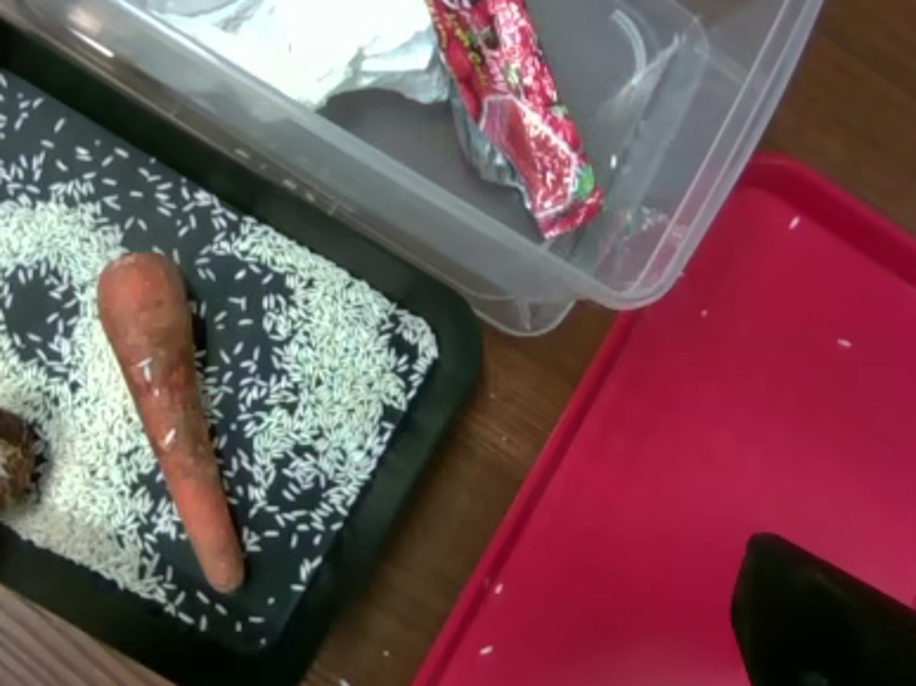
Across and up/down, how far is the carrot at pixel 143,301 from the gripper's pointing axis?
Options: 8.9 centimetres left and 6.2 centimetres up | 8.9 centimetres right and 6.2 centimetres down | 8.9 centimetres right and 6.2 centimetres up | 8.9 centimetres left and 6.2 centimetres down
8.9 centimetres left and 6.2 centimetres down
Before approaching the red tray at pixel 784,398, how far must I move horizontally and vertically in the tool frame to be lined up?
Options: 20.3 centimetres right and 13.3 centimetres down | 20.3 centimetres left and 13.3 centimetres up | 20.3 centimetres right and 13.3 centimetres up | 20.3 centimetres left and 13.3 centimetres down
20.3 centimetres right and 13.3 centimetres down
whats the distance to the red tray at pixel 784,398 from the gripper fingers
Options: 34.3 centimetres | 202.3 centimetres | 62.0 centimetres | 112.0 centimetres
34.3 centimetres
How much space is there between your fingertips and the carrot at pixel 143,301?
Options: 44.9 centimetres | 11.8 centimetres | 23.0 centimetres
23.0 centimetres
